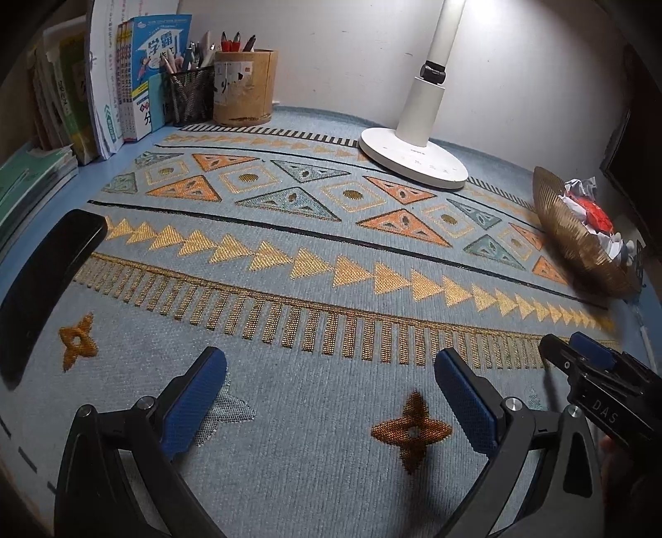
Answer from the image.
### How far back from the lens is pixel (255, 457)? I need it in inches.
3.4

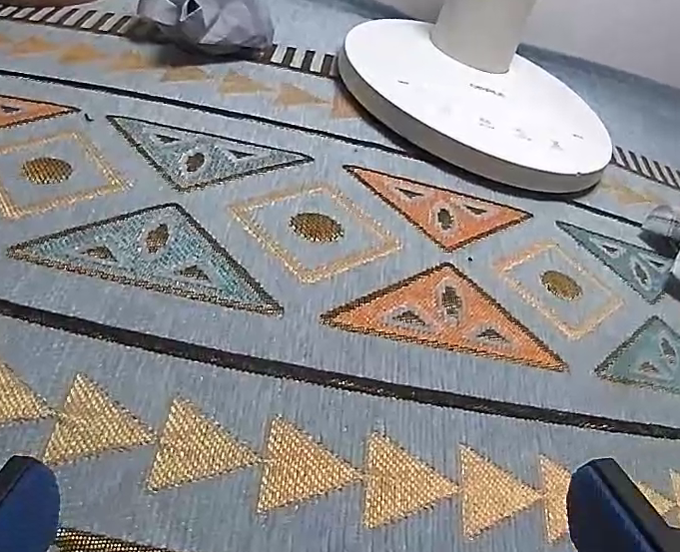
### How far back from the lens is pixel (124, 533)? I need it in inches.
4.8

